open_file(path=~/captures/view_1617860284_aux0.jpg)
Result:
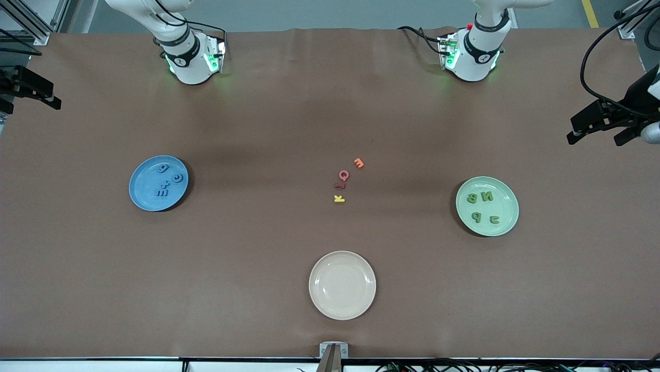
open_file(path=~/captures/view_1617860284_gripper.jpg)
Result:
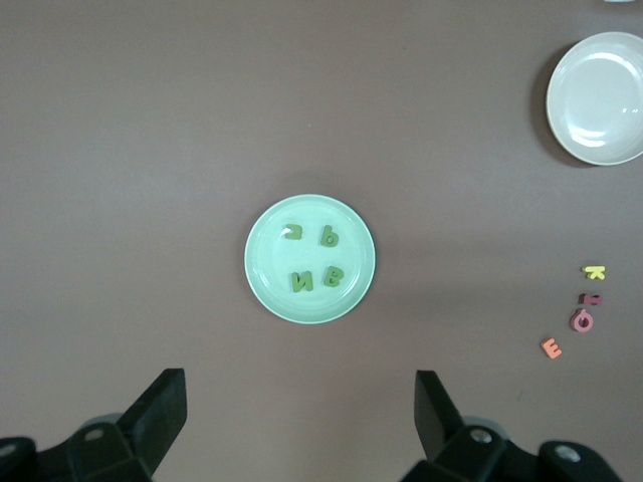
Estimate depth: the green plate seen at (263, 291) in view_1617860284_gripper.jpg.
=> about 60.9 cm
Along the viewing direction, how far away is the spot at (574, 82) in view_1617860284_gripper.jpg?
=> about 61.1 cm
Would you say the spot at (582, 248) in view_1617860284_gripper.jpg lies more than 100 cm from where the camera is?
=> no
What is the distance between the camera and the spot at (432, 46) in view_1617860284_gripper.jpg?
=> about 60.2 cm
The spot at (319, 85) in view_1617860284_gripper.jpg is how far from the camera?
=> about 59.9 cm
